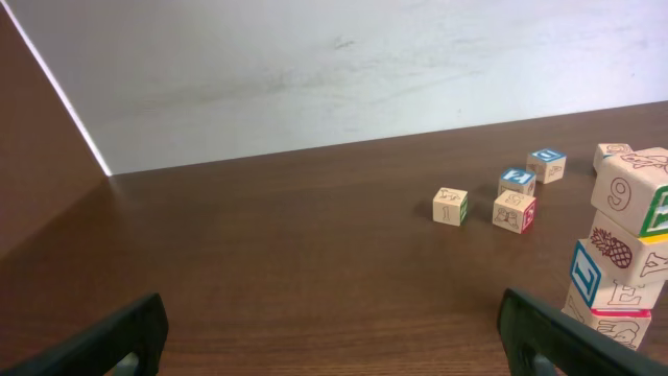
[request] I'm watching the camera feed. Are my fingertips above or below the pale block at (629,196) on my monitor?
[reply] The fingertips appear below the pale block at (629,196) in the photo.
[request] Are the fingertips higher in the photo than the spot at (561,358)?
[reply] Yes.
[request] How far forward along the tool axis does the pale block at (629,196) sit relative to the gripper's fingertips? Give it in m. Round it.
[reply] It's 0.07 metres.
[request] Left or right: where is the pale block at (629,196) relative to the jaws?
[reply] Right, as far as I can tell.
